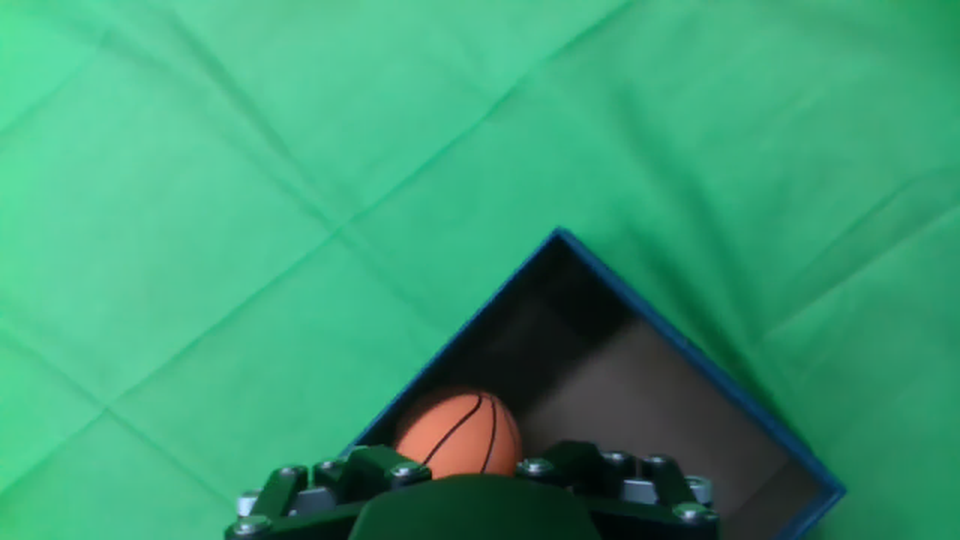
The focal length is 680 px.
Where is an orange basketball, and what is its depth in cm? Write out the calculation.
Location: (461, 437)
Endpoints: (400, 437), (517, 432)
Size in pixels = sqrt((517 - 400)^2 + (437 - 432)^2) = 117 px
Physical size: about 5.3 cm
Depth = focal length * physical size / size in pixels = 680 * 5.3 / 117 = 30.8 cm
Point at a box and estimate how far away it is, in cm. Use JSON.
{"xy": [602, 380], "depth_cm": 34.0}
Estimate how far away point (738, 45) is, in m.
0.34
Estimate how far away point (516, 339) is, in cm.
34.9
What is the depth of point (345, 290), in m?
0.38
